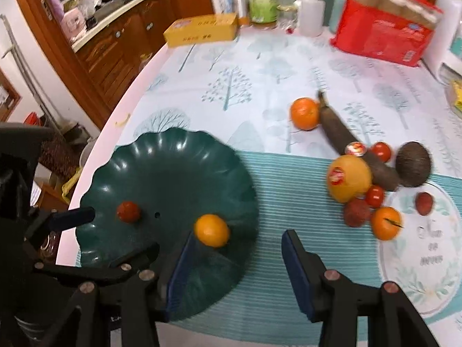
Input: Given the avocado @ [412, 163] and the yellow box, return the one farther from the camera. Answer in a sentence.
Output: The yellow box is the farther one.
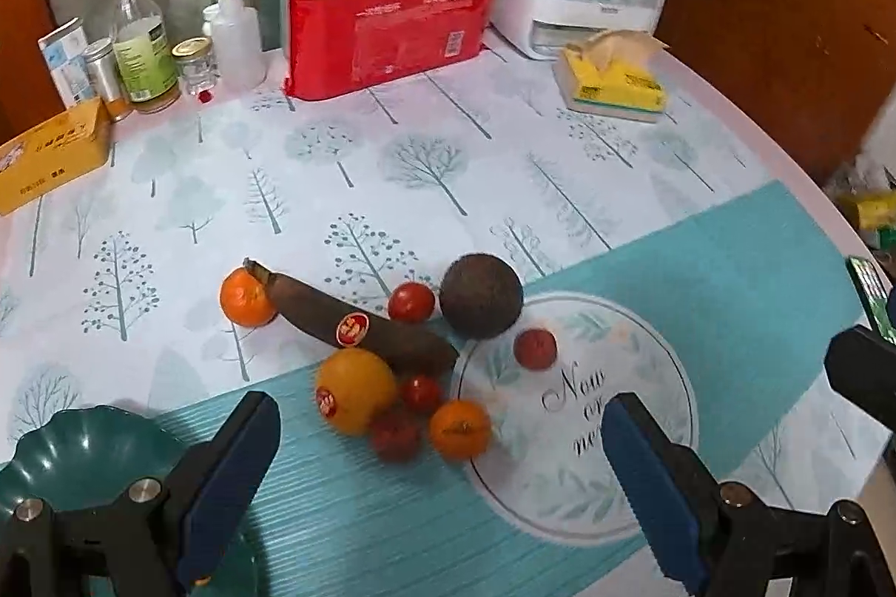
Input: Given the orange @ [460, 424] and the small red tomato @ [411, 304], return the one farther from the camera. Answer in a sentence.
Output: The small red tomato is the farther one.
